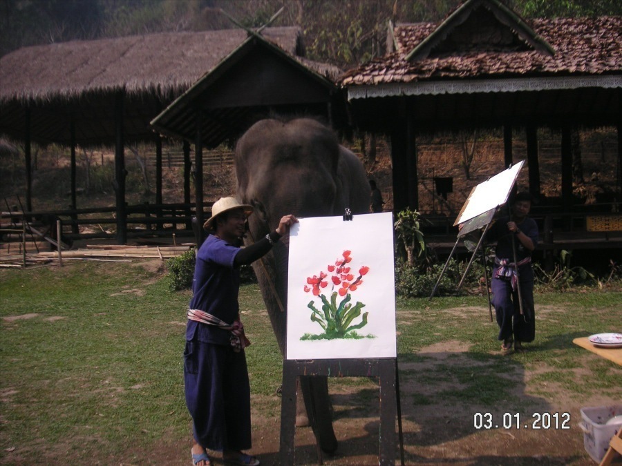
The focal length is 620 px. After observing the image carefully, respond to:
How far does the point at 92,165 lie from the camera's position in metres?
32.1

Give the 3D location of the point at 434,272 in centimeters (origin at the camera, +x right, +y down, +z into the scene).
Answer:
(212, 68, 1071)

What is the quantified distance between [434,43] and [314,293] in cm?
860

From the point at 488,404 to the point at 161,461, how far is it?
2455 mm

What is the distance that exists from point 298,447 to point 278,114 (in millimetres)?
2541

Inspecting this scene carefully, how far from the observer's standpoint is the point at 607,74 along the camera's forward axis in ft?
33.5

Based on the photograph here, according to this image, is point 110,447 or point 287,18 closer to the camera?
point 110,447

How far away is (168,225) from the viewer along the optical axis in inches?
906

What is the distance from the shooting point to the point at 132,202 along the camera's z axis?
27.6 meters

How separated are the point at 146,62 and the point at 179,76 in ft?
5.70

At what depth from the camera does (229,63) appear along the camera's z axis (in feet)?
30.6

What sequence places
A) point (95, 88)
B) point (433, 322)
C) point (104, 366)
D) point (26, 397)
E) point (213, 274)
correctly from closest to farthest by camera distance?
point (213, 274)
point (26, 397)
point (104, 366)
point (433, 322)
point (95, 88)

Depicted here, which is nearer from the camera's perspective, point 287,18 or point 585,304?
point 585,304

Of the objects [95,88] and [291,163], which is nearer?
[291,163]

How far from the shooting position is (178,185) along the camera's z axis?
29156mm

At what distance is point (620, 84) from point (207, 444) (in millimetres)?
9401

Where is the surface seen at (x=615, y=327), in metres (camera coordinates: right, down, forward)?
(3.59, 1.12, 7.33)

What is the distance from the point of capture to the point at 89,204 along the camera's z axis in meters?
27.1

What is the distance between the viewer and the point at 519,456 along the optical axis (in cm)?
380

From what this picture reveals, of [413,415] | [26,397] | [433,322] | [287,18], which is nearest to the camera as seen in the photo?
[413,415]

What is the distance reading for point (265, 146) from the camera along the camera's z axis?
4.41 meters

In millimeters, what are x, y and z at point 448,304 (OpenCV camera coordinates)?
(2080, 1090, 9438)

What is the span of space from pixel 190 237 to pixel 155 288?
4686mm
